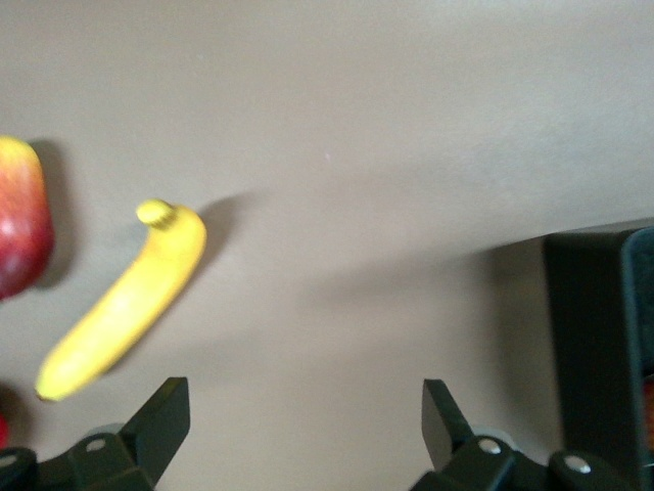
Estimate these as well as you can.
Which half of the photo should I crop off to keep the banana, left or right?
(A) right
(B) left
A
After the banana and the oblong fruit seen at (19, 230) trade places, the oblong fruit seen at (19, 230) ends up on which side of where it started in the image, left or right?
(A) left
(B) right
B
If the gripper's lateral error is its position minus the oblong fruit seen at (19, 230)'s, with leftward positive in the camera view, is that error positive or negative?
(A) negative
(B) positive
A
